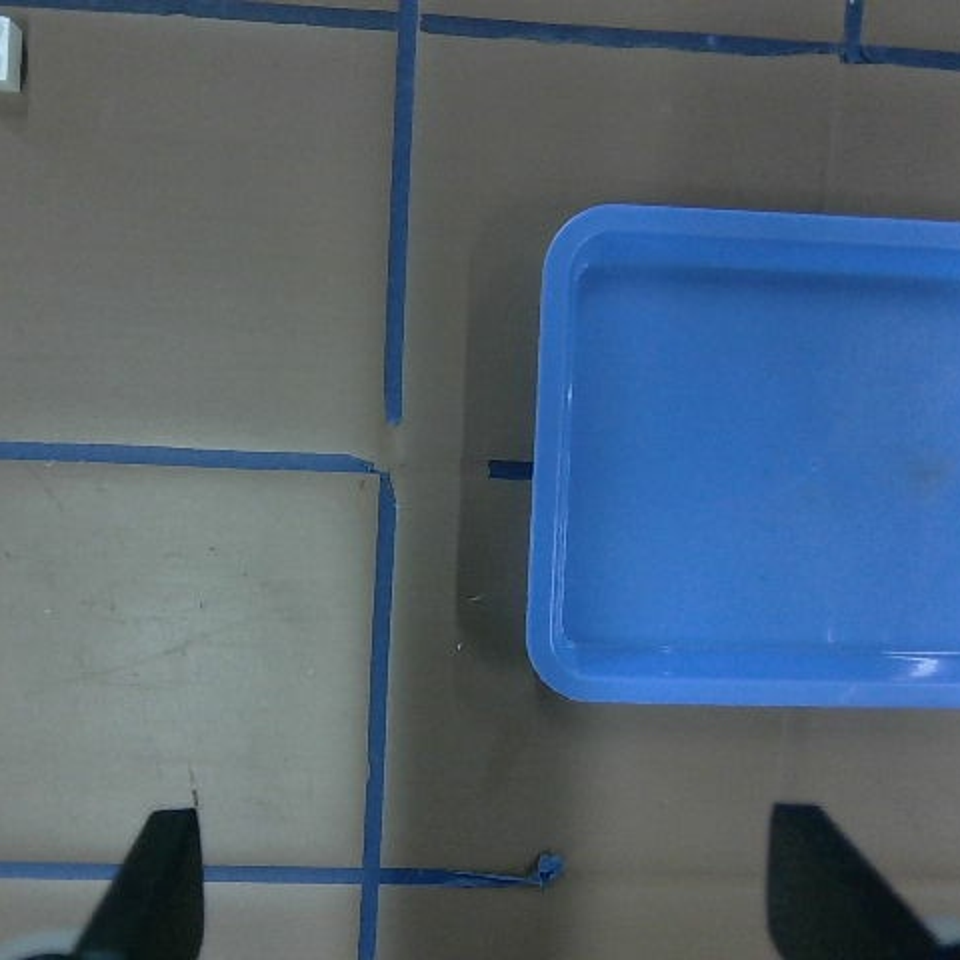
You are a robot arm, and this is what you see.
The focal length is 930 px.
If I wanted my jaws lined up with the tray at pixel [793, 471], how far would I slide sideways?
right 20.1 cm
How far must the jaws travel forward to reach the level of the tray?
around 37.1 cm
